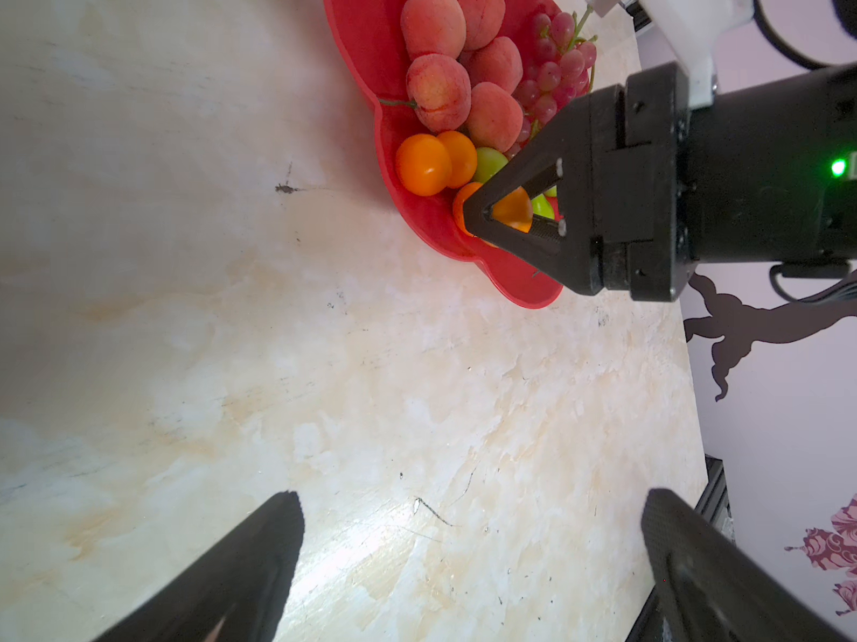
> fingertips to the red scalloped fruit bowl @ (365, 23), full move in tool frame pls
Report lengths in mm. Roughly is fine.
The hand-frame displacement from the fingertips to the red scalloped fruit bowl @ (365, 23) is 52 millimetres left, 127 millimetres up and 172 millimetres forward.
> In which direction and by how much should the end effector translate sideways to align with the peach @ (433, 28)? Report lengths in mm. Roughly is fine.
18 millimetres left to line up with the peach @ (433, 28).
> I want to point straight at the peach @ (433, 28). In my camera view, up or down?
The answer is up.
